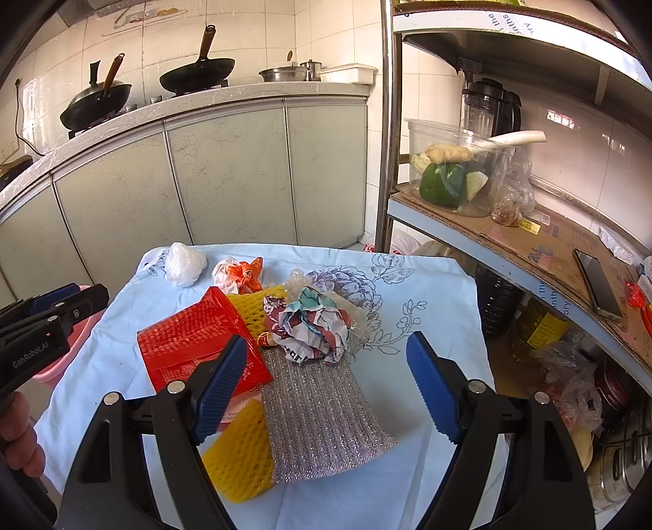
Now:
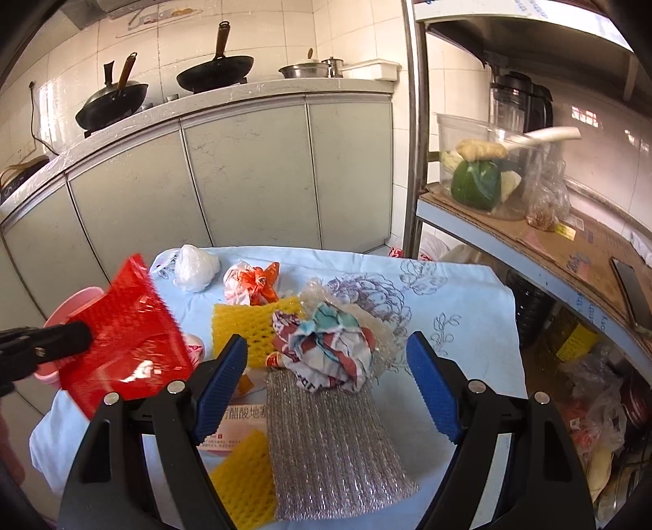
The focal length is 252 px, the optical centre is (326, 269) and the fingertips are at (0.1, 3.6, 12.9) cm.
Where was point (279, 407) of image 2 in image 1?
[271, 379]
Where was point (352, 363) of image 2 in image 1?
[332, 336]
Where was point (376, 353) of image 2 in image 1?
[352, 331]
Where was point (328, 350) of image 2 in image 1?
[311, 325]
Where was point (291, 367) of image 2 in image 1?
[280, 343]
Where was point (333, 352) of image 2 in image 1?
[316, 326]
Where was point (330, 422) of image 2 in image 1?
[315, 389]
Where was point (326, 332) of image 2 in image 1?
[309, 311]
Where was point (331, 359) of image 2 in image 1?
[314, 333]
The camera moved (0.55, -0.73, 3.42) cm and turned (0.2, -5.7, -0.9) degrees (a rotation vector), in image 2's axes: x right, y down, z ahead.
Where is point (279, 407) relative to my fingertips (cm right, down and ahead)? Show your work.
In image 1: (271, 379)
Lens distortion: too large to triangulate
Estimated depth ≈ 14.9 cm
Right of the camera ≈ -3.2 cm
Down from the camera ≈ 9.3 cm
From the fingertips = (right, down, depth) - fingertips = (-3.2, 9.3, 14.9) - (0.1, 3.6, 12.9) = (-3.3, 5.7, 2.0) cm
Is that point where the fingertips would close? no
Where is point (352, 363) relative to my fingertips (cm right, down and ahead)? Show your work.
In image 1: (332, 336)
Lens distortion: too large to triangulate
Estimated depth ≈ 14.3 cm
Right of the camera ≈ 1.6 cm
Down from the camera ≈ 5.7 cm
From the fingertips = (right, down, depth) - fingertips = (1.6, 5.7, 14.3) - (0.1, 3.6, 12.9) = (1.5, 2.1, 1.4) cm
Is that point where the fingertips would close? no
